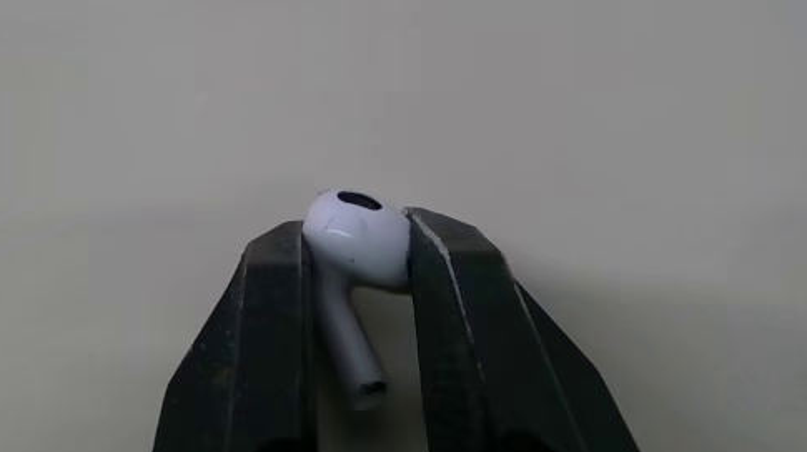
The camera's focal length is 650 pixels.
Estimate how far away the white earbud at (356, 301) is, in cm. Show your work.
Real size ≈ 3.0 cm
Endpoints: (356, 193), (356, 409)
Size in pixels = 409 − 193 = 216 px
Distance from the camera = focal length × real size / size in pixels = 650 × 3.0 / 216 = 9.0 cm
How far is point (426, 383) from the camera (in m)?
0.079
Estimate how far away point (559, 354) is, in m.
0.066
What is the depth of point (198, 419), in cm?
6.3
